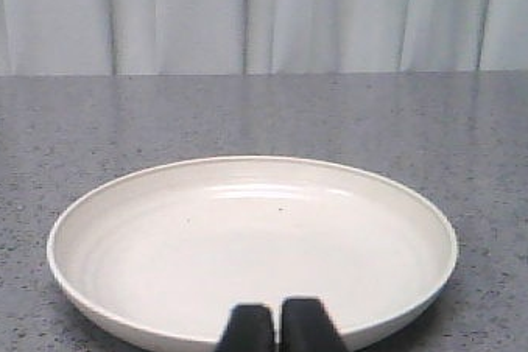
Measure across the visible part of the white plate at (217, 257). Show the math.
Actual size ≈ 18.8 cm
Endpoints: (53, 271), (455, 239)
Size in the image = √((455 - 53)² + (271 - 239)²) = 403 px
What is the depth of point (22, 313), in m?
0.359
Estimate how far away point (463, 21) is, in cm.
78.9
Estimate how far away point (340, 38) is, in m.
0.784
